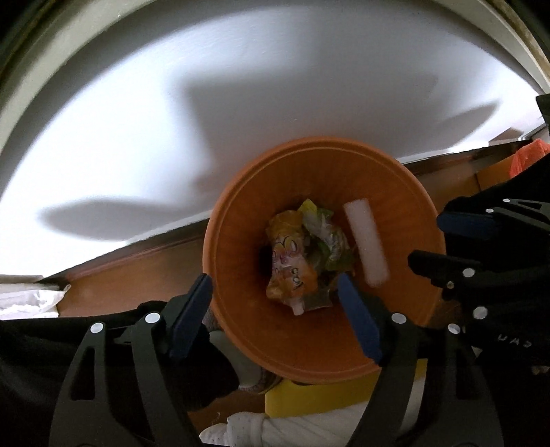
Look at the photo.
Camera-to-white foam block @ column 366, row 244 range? 26.1 centimeters
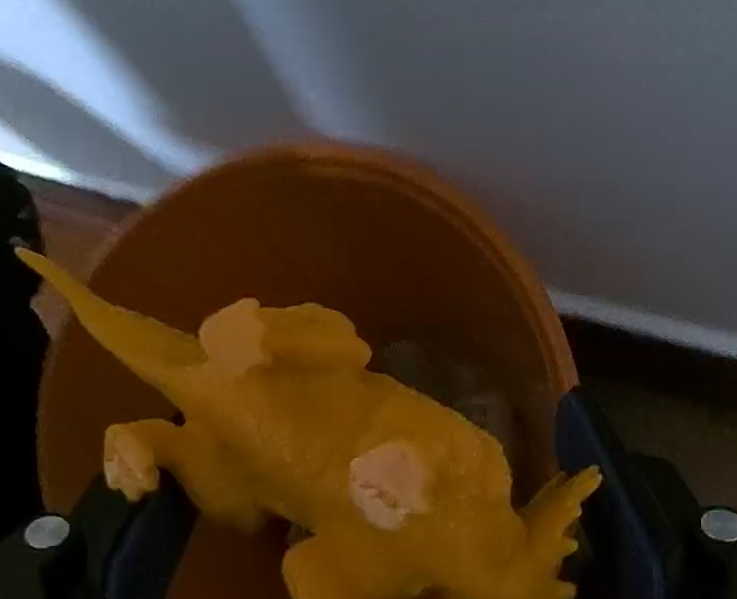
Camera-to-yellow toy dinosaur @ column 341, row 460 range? 8.2 centimeters
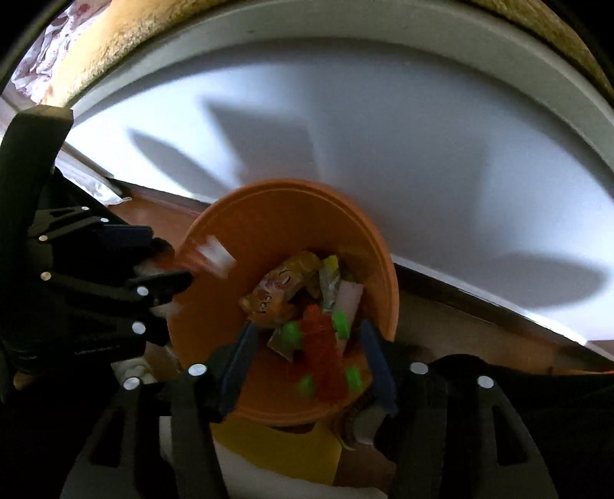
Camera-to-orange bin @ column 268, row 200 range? 24.0 centimeters
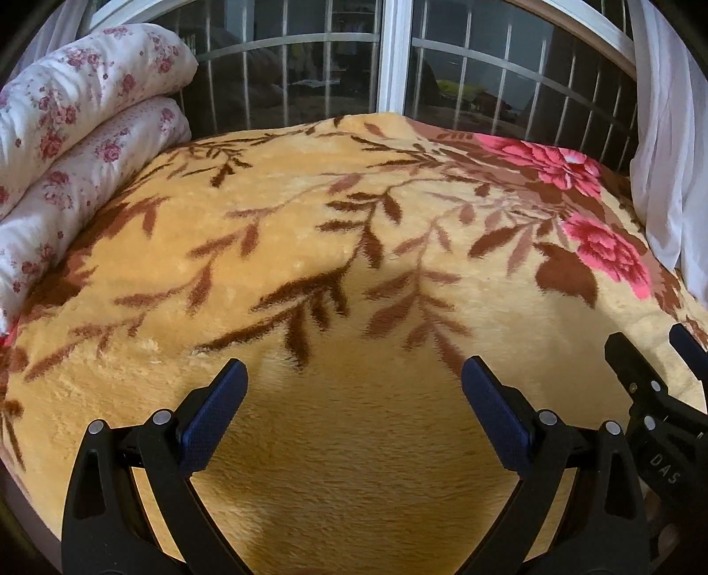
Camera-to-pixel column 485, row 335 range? 16.3 centimeters
